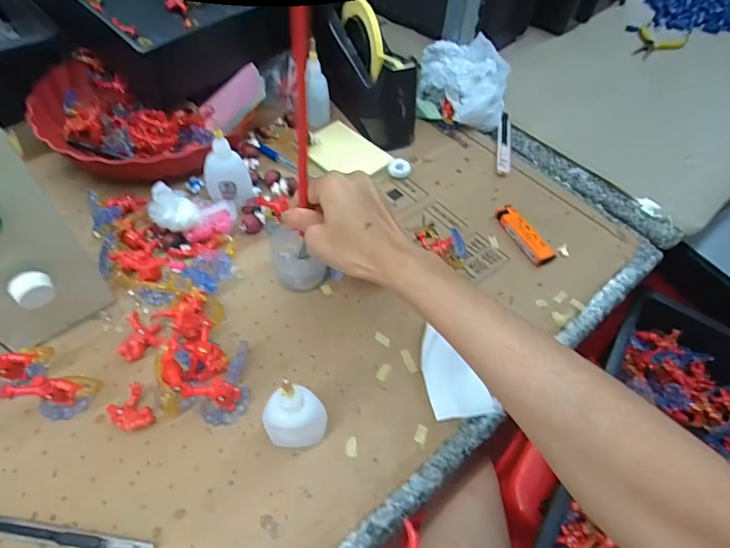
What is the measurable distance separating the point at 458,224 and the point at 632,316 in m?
0.342

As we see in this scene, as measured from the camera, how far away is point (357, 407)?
0.365 m

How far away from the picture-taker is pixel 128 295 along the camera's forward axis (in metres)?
0.416

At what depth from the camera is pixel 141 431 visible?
0.347m

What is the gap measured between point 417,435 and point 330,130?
0.410 m

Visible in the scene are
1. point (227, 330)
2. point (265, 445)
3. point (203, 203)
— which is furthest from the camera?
point (203, 203)

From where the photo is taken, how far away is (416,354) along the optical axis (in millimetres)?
395

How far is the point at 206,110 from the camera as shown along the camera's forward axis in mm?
561

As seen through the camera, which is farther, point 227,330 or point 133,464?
point 227,330

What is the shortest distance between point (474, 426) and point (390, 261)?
168 millimetres

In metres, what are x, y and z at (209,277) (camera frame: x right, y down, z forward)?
(-0.143, 0.003, 0.416)

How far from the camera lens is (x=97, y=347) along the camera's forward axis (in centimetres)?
38.8

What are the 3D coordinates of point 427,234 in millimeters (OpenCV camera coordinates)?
(67, -43, 485)

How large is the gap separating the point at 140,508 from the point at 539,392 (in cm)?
27.9

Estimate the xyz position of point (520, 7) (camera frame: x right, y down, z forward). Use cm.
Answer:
(24.9, -42.6, 72.3)

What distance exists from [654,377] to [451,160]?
0.411 metres

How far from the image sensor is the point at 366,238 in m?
0.318

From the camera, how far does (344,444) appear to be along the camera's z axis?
347 millimetres

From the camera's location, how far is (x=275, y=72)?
59.7 cm

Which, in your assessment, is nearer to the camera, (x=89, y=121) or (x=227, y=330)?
(x=227, y=330)

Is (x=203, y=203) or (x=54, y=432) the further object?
(x=203, y=203)

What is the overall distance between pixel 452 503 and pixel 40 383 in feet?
1.466

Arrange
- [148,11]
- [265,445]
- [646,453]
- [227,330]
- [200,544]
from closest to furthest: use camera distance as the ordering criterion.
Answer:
[646,453]
[200,544]
[265,445]
[227,330]
[148,11]
